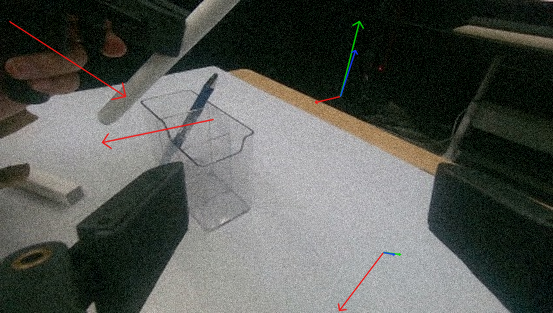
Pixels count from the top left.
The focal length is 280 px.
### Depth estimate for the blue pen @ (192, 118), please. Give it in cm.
~31.1 cm

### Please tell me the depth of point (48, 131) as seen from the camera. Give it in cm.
~42.9 cm

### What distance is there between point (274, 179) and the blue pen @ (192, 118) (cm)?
~13.1 cm

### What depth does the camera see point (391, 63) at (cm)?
~212.6 cm

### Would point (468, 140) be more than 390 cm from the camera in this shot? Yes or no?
no

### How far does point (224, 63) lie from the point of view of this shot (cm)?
~131.2 cm

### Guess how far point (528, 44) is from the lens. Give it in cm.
~88.0 cm

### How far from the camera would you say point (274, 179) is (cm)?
~37.3 cm

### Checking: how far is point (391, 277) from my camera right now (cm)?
~26.5 cm

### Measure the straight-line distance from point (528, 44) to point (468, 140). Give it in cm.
~122.1 cm

